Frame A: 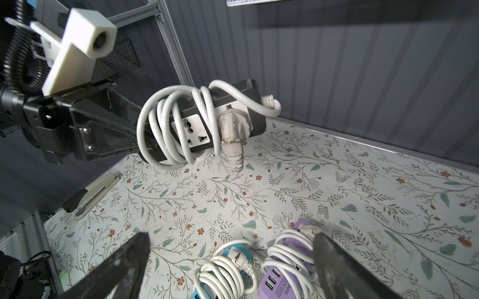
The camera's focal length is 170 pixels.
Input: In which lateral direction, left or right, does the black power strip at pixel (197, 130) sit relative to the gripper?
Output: left
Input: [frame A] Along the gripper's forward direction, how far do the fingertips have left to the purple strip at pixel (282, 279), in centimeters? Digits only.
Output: 8.9
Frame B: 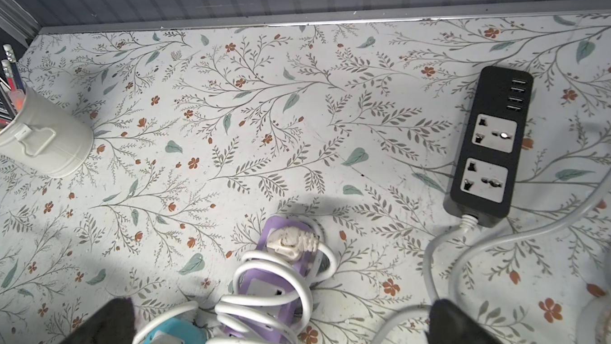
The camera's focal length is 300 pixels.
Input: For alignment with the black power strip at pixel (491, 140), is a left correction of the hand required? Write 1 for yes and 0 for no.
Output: 0
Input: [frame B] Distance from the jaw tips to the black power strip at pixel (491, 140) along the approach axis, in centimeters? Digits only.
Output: 21.0
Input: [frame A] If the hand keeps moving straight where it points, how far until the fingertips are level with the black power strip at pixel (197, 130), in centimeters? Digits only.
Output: 9.9
